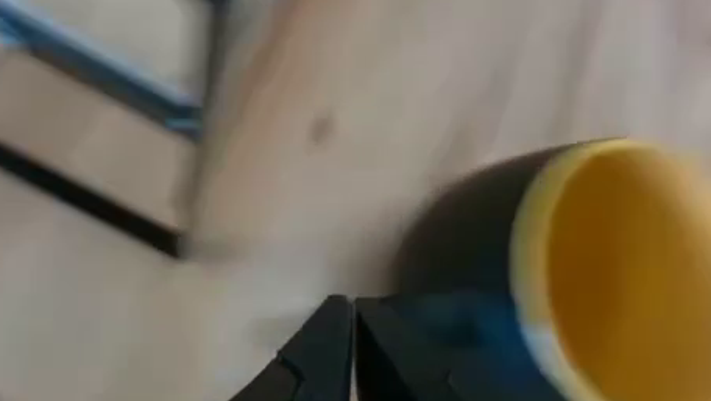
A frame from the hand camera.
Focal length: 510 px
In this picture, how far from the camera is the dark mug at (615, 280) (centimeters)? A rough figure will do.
18
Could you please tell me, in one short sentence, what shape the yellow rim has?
The yellow rim is rounded, like a circle or an oval.
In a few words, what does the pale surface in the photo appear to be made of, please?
Light-coloured wood
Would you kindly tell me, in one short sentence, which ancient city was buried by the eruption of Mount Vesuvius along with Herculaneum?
The Roman city of Pompeii was buried in AD 79.
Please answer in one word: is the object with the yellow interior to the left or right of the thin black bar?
Right
